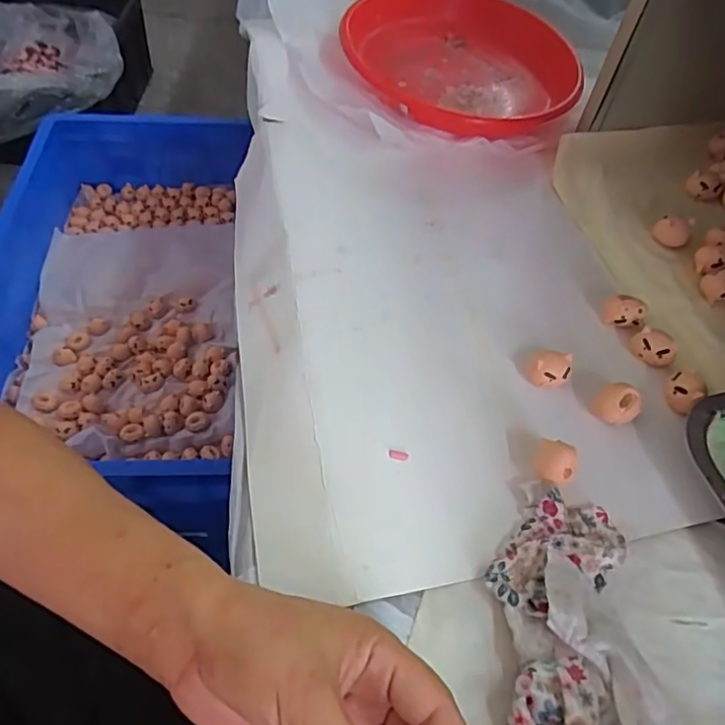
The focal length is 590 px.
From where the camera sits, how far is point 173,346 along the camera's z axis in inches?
33.85

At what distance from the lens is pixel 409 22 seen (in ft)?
1.98

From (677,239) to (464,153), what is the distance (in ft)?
0.64

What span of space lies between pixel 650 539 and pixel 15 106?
157.0 cm

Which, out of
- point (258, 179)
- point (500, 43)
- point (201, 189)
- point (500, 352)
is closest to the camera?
point (500, 352)

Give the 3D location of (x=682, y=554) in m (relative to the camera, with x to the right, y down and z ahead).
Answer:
(0.187, 0.112, 0.341)

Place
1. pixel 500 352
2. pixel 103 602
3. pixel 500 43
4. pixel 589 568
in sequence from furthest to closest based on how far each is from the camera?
pixel 500 43
pixel 500 352
pixel 589 568
pixel 103 602

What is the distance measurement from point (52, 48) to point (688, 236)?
72.47 inches

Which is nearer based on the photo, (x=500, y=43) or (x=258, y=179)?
(x=258, y=179)

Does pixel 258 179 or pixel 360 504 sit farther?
pixel 258 179

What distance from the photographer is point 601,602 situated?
0.31 meters

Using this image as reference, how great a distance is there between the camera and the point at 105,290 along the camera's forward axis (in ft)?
2.96

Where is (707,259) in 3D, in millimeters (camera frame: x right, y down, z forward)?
(269, -80, 453)

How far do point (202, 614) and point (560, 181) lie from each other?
1.477ft

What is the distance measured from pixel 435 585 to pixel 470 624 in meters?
0.03

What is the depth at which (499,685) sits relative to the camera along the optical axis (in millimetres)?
299

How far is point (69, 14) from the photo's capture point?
5.448 feet

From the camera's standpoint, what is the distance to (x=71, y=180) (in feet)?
3.39

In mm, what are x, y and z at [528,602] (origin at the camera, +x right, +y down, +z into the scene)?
(90, 130, 319)

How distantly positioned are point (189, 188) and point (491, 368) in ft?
2.66

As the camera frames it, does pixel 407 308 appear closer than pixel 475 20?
Yes

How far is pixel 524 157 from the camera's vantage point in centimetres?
53.9

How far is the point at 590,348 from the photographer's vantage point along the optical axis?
421 millimetres
